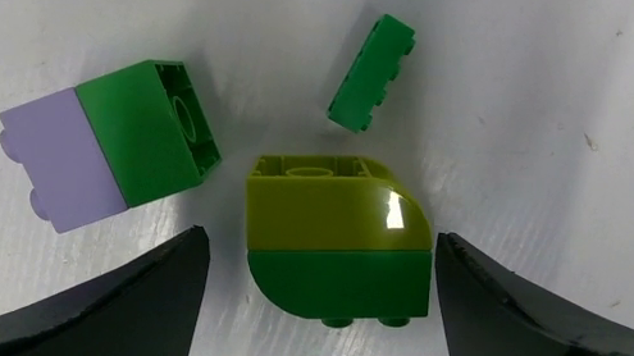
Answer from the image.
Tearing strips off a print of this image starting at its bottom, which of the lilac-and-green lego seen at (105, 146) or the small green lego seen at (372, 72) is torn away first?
the lilac-and-green lego
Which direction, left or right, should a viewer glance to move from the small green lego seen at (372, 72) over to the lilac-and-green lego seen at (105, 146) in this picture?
left
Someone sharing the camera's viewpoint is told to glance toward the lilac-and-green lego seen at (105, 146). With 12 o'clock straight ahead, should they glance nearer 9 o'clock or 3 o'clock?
9 o'clock
